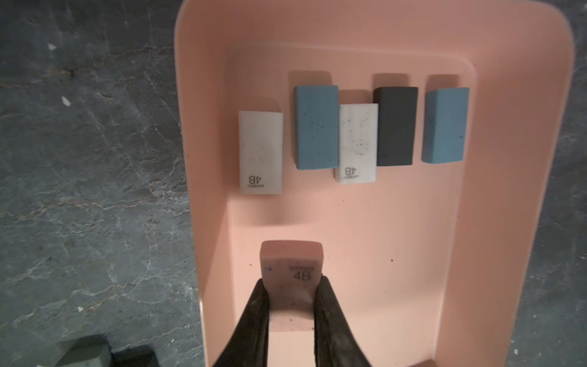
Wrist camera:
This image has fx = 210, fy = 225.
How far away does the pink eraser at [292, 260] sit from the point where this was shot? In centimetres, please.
7.7 centimetres
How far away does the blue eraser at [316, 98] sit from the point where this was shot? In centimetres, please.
11.2 centimetres
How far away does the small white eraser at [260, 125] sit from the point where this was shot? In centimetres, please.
11.1 centimetres
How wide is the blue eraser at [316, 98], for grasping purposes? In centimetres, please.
2.4 centimetres
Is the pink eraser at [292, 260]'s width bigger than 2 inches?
No
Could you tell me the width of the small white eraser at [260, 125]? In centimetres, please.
2.4 centimetres
